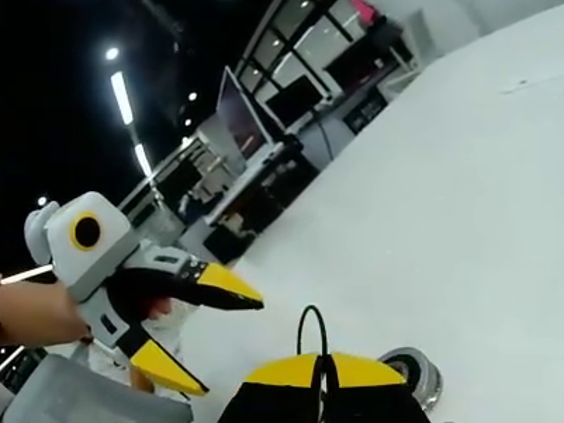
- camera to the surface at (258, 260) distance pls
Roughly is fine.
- Around 52 cm.
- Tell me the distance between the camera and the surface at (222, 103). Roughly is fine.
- Around 84 cm.
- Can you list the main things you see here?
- A white surface, yellow-and-black gripper fingers, a gray gripper device, a person's arm, a round metallic object, and desks with monitors in the background.
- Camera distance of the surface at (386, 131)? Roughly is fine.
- Around 60 cm.
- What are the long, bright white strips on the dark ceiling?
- Ceiling lights
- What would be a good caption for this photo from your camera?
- A tilted view over a white table in an office, with a hand-held gripper on the left.
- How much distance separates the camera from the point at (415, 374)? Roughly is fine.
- Around 12 cm.
